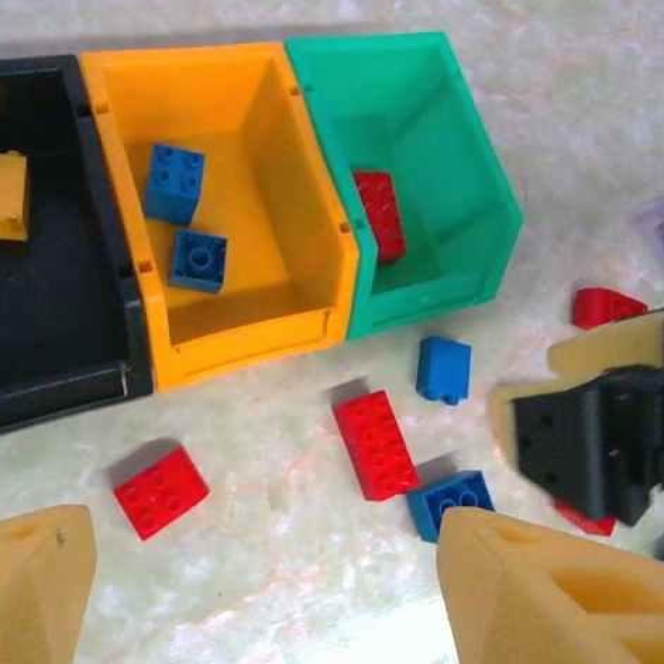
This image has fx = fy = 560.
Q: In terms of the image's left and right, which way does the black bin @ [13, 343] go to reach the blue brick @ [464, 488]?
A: right
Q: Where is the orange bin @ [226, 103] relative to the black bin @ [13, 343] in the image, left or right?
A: right
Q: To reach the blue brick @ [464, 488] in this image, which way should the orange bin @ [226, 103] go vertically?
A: down
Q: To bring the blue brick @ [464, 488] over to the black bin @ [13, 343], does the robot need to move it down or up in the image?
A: up
